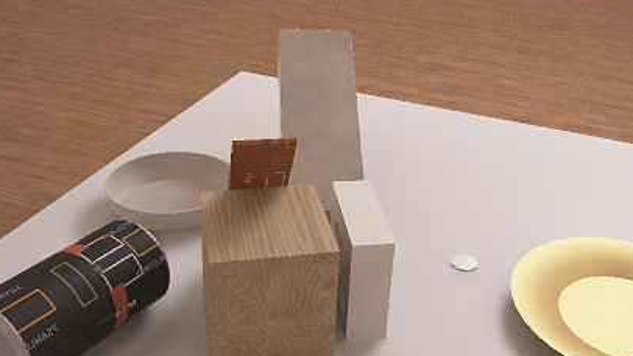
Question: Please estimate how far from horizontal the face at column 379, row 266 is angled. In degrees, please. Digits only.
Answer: 90

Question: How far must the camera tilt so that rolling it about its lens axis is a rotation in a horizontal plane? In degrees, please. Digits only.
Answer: 61

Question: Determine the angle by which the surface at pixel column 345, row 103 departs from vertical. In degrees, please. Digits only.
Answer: 55

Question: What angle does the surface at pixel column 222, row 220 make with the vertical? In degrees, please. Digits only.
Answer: 90

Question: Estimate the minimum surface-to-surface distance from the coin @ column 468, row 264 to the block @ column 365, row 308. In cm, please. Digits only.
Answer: 7.5

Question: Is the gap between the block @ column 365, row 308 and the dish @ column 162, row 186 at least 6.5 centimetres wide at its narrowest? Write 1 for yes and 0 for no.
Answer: 1

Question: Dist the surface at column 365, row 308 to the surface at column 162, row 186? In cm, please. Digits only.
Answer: 27.7

